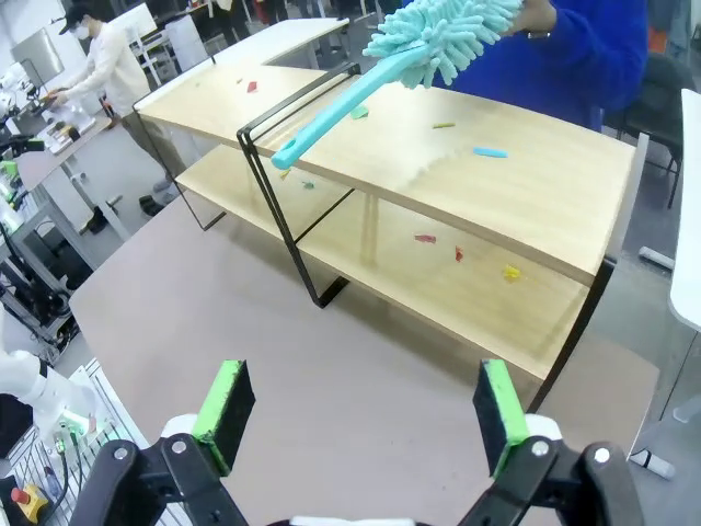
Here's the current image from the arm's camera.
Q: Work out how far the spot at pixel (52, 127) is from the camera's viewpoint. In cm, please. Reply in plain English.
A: The camera sees the spot at pixel (52, 127) at a depth of 193.3 cm.
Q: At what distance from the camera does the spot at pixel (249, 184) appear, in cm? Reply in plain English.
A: From the viewpoint of this photo, the spot at pixel (249, 184) is 71.7 cm away.
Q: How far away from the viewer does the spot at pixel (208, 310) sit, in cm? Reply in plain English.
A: The camera is separated from the spot at pixel (208, 310) by 75.7 cm.
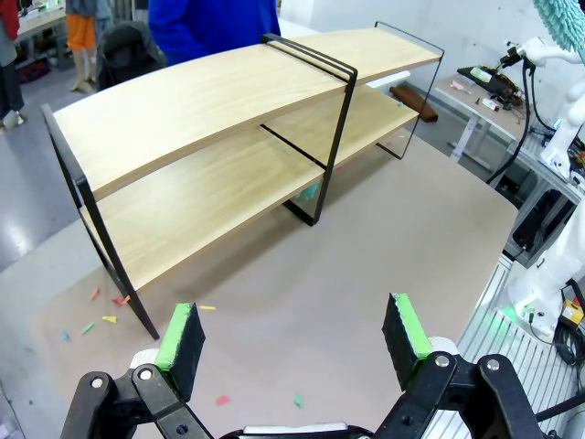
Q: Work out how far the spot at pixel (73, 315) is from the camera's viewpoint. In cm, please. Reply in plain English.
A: The camera sees the spot at pixel (73, 315) at a depth of 51.1 cm.
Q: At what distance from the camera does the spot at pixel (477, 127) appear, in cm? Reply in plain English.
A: From the viewpoint of this photo, the spot at pixel (477, 127) is 271.0 cm away.
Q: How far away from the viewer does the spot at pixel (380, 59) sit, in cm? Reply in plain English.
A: The camera is separated from the spot at pixel (380, 59) by 57.9 cm.
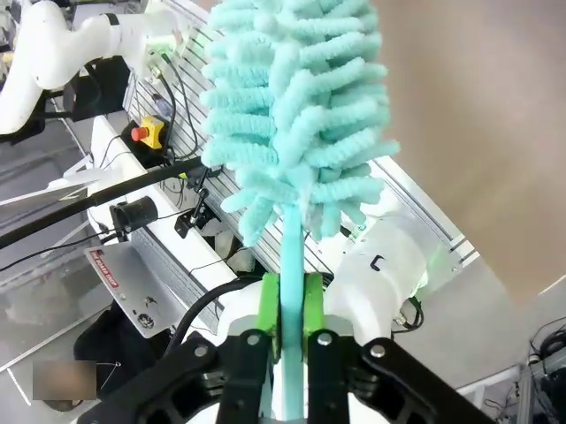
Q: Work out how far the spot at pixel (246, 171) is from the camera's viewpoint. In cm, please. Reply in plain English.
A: The camera sees the spot at pixel (246, 171) at a depth of 11.1 cm.
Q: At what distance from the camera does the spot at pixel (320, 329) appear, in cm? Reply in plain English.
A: From the viewpoint of this photo, the spot at pixel (320, 329) is 10.8 cm away.
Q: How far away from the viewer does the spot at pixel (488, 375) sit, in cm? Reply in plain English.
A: The camera is separated from the spot at pixel (488, 375) by 128.0 cm.
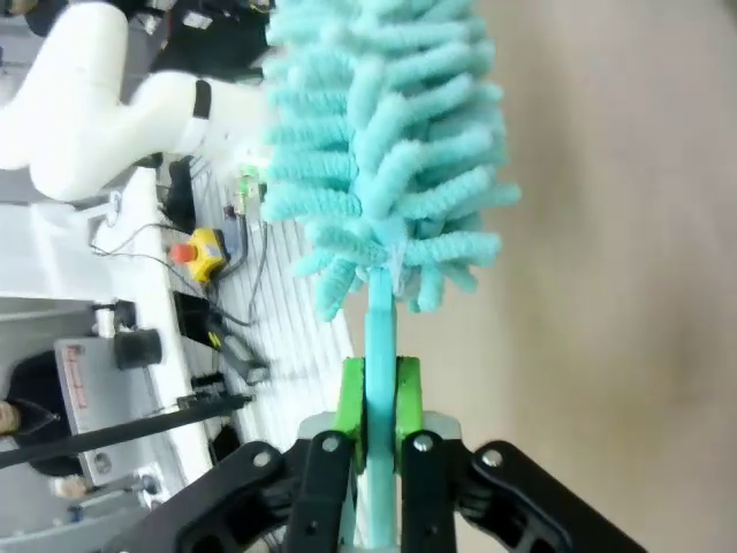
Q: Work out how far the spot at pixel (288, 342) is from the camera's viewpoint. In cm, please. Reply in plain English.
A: The camera sees the spot at pixel (288, 342) at a depth of 68.2 cm.
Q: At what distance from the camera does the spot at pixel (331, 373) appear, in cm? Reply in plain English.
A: From the viewpoint of this photo, the spot at pixel (331, 373) is 62.1 cm away.
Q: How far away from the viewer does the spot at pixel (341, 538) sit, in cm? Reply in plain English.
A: The camera is separated from the spot at pixel (341, 538) by 7.5 cm.
